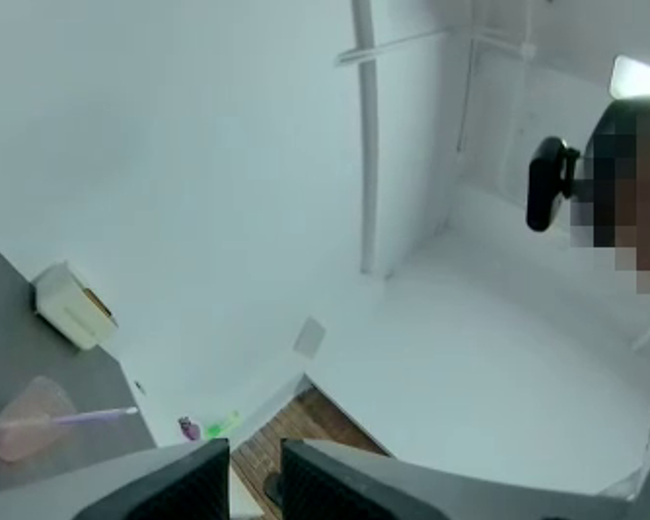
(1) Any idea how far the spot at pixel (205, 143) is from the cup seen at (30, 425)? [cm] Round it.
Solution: About 79 cm
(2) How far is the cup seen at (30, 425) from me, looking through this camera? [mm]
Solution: About 191 mm
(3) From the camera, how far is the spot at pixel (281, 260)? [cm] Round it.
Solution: About 126 cm
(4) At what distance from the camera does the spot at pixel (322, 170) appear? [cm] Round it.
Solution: About 122 cm
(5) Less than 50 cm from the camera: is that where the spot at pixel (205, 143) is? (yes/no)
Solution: No
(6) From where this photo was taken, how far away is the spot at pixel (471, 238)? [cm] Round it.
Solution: About 253 cm
